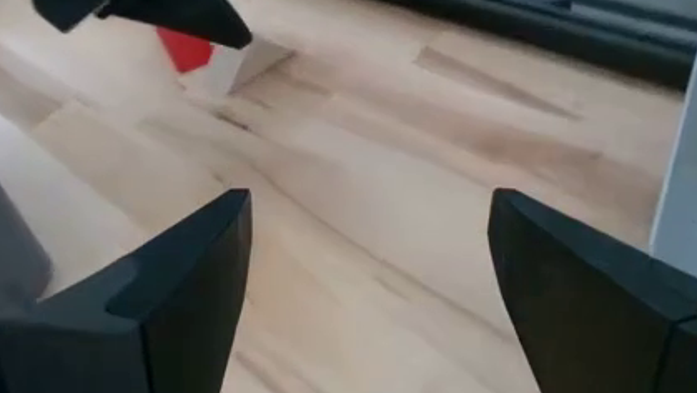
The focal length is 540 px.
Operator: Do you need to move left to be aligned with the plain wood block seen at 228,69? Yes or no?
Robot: yes
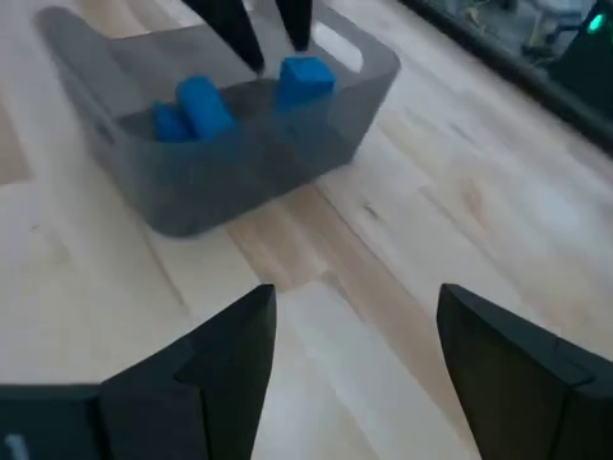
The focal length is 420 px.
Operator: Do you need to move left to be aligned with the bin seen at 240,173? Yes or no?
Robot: yes
